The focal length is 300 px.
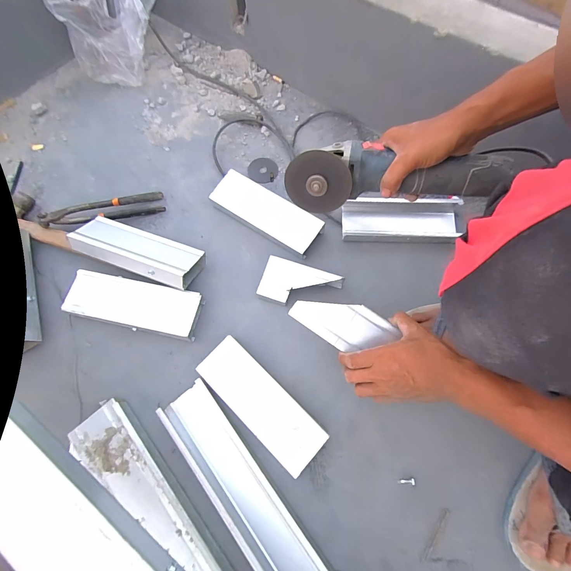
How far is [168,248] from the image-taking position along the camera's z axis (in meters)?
0.544

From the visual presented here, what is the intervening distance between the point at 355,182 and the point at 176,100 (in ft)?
1.858

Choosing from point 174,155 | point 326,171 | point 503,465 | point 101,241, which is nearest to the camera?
point 326,171

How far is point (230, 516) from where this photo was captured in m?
0.419

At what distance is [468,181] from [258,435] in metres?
0.453

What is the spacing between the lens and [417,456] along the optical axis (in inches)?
18.01

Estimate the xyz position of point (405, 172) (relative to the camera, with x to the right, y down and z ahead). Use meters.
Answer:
(0.151, -0.143, 0.383)

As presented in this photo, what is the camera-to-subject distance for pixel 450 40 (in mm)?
479

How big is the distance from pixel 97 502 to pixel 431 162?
527mm

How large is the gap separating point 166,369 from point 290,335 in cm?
21.5

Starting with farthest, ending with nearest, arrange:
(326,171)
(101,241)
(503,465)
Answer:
(101,241) > (503,465) > (326,171)

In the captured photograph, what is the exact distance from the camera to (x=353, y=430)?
1.541ft

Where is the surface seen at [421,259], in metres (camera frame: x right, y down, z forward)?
(0.252, -0.048, 0.565)

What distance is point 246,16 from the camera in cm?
67.2

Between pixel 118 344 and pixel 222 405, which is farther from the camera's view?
pixel 118 344

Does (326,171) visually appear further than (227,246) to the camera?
No

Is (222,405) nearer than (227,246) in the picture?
Yes

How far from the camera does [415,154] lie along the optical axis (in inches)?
14.59

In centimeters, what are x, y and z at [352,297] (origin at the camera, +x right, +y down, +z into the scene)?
(12.2, 2.2, 55.3)

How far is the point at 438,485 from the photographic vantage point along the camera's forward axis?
0.446 meters

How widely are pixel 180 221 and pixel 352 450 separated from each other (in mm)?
513

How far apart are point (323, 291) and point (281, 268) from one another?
87 mm

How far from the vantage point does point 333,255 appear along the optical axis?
0.577 metres
